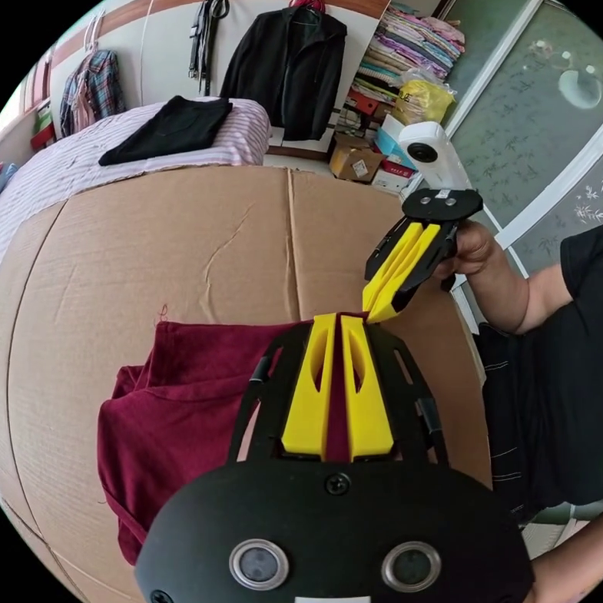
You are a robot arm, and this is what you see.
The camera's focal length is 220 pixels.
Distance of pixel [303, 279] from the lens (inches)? Looks like 12.5 in.
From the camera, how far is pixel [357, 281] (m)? Estimated at 0.334 m.
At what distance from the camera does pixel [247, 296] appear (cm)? Roughly 29.1 cm.
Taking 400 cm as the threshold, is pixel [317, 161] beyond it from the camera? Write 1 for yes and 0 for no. 0
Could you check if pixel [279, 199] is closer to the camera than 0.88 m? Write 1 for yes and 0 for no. 1
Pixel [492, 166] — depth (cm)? Its depth is about 114.0 cm.
